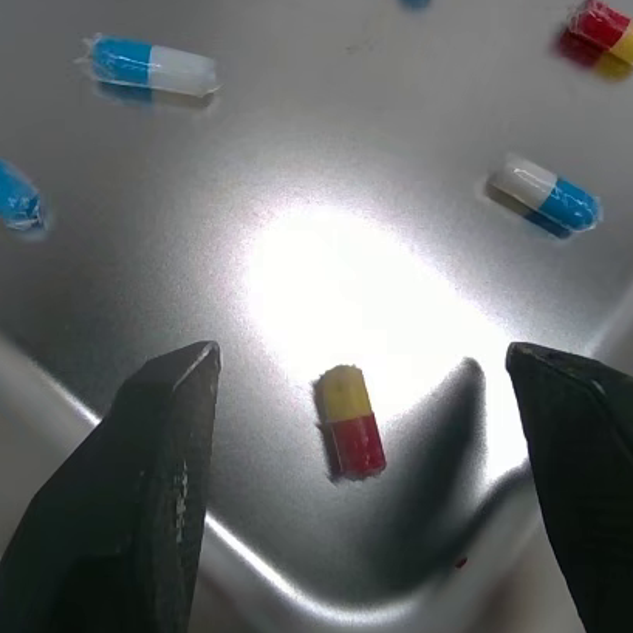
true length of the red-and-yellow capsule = 19 mm.
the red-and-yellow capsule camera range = 101 mm.
